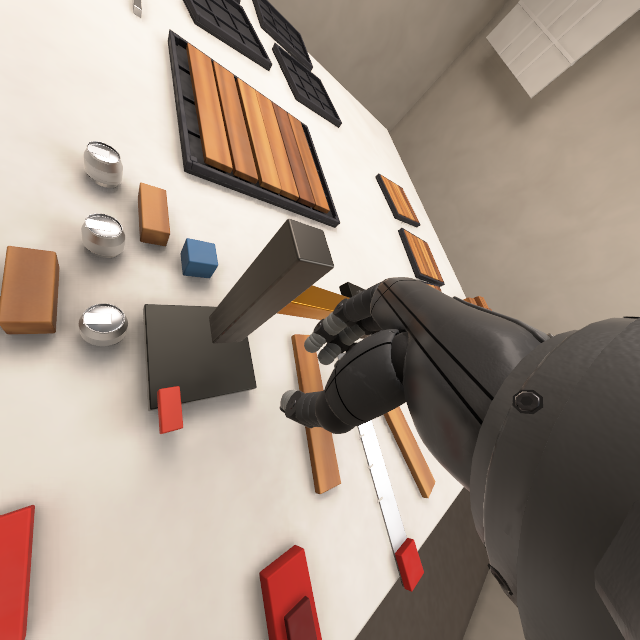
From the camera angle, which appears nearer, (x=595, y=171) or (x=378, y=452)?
(x=378, y=452)

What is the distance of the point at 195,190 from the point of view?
19.15 inches

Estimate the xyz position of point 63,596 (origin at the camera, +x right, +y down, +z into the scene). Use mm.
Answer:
(-234, 252, 219)

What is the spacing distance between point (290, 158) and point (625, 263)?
8.300 feet

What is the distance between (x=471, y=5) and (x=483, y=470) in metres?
3.894

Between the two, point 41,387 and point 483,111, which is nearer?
point 41,387

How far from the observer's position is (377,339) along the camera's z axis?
0.080m

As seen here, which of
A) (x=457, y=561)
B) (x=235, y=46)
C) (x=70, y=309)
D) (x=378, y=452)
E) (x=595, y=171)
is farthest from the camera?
(x=595, y=171)

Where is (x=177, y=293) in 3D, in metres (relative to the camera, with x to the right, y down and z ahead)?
(-0.229, -0.043, 0.386)

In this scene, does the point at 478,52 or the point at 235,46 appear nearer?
the point at 235,46

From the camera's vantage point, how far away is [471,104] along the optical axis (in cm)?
247.0

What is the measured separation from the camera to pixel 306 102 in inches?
39.22

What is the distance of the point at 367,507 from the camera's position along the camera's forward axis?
458mm

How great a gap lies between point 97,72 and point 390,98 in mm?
3382

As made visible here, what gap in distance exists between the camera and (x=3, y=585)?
0.193m

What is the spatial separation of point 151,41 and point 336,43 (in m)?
2.575

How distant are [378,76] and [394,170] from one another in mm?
1931

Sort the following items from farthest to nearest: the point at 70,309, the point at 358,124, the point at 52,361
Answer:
the point at 358,124 > the point at 70,309 > the point at 52,361

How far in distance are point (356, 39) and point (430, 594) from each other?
14.044ft

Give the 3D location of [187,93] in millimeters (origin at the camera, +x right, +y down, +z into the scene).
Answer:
(-312, -533, 565)

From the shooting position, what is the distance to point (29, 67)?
1.230 feet

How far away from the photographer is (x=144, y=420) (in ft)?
0.989

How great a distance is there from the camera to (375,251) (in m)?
0.906
